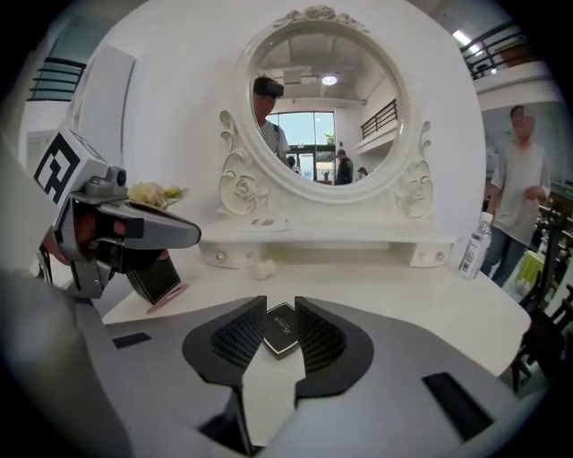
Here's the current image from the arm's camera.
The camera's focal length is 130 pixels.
| distance between the compact at 279,330 and the small white puff at 261,266 | 6 in. |
| the spot at 299,109 vs the spot at 396,238 nearer camera | The spot at 396,238. |
| range to the pink stick at 171,296 | 8 in. |
| the small white puff at 261,266 depth estimate | 11 in. |
| camera distance the spot at 252,144 minus the compact at 279,330 | 6 in. |
| distance from the spot at 252,144 to the pink stick at 171,296 | 16 in. |
